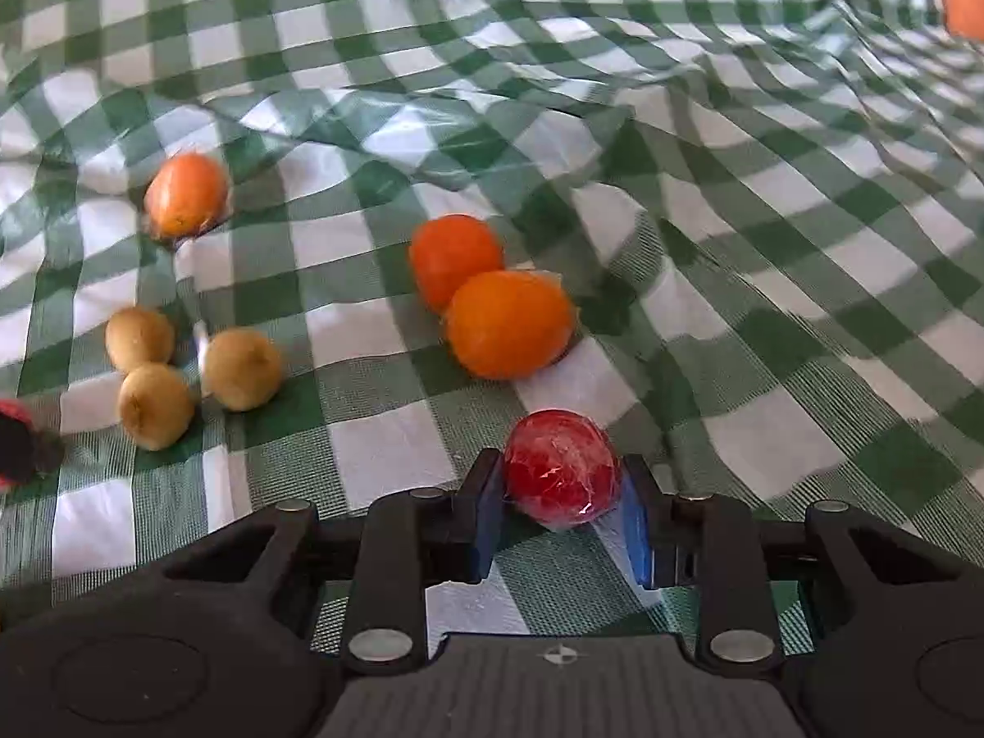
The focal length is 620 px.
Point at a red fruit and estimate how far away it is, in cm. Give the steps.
Location: (560, 467)
Opposite edges: (553, 409), (570, 527)
Size in pixels = √((570 − 553)² + (527 − 409)²) = 119 px
Actual size ≈ 2.8 cm
Depth = focal length × actual size ÷ size in pixels = 620 × 2.8 ÷ 119 = 14.6 cm
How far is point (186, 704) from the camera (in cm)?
4.1
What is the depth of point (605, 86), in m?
0.30
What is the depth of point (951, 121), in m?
0.39
